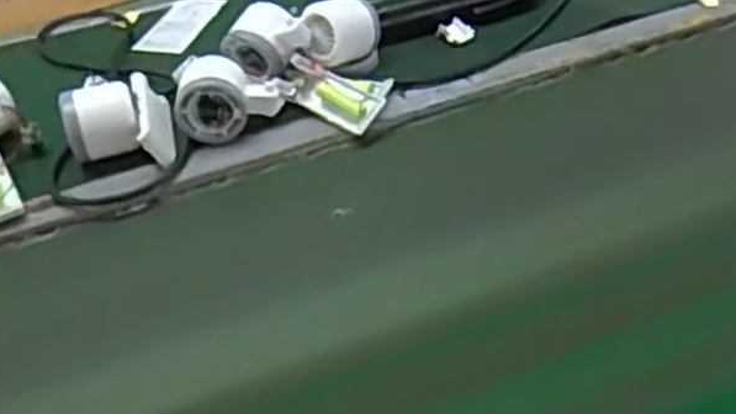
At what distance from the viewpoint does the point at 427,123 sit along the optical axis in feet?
2.606

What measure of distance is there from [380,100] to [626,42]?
252 mm

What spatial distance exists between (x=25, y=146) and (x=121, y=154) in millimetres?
91

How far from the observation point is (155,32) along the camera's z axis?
0.980 meters

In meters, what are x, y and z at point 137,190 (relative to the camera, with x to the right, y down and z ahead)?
(-0.186, -0.014, 0.764)

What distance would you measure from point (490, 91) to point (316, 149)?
16.8 centimetres

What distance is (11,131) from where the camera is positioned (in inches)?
32.01

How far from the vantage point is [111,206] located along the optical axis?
75.3 cm

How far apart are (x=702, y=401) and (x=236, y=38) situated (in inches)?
20.27

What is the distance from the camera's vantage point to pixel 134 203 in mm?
756

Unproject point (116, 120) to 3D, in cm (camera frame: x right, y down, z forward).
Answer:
(-20.5, -7.1, 77.1)

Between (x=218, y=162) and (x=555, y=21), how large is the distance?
36.2 cm

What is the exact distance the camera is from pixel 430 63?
2.844 ft

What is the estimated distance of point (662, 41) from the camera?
86.2cm

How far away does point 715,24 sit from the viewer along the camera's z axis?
87.5 centimetres

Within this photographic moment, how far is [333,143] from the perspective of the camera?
788 millimetres

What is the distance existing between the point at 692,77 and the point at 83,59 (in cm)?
61.7

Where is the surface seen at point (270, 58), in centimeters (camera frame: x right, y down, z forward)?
(-8.7, -13.5, 84.4)
